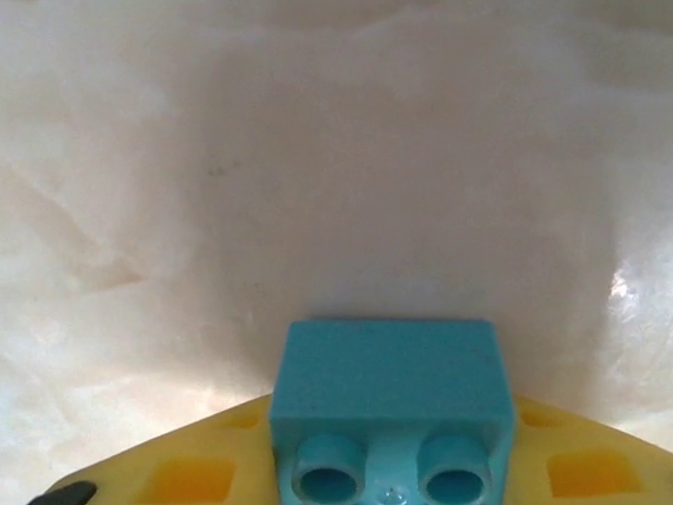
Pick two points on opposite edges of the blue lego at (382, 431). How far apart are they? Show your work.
Actual size ≈ 3.1 cm
Endpoints: (272, 431), (513, 431)
Apparent size = 513 - 272 = 241 px
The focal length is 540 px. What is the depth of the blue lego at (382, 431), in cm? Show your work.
Depth = focal length * actual size / apparent size = 540 * 3.1 / 241 = 6.9 cm
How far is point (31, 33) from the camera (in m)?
0.07
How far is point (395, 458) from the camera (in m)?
0.07
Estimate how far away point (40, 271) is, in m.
0.09
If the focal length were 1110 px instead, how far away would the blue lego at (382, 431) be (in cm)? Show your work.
Depth = focal length * actual size / apparent size = 1110 * 3.1 / 241 = 14.3 cm
